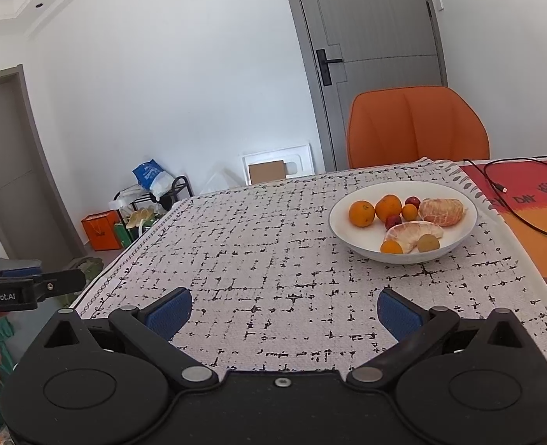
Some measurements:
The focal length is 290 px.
### Tell me the distance from the viewpoint to the spot at pixel column 504, row 326. Answer in centimeters. Number only.
6.5

### Which has the larger depth value, the peeled pomelo wedge seen at column 414, row 233 or the white bowl seen at column 465, row 232?
peeled pomelo wedge

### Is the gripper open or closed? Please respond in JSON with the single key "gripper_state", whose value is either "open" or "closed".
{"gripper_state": "open"}

### Depth reading at the spot at pixel column 121, row 190? Answer in centimeters. Number only.
226.4

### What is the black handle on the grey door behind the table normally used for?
It is normally used for opening and closing the door.

### Pick the nearer of the spot at pixel column 218, row 146 and the spot seen at column 440, row 211.
spot seen at column 440, row 211

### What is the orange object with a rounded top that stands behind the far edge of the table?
It is a chair, of which the backrest is visible.

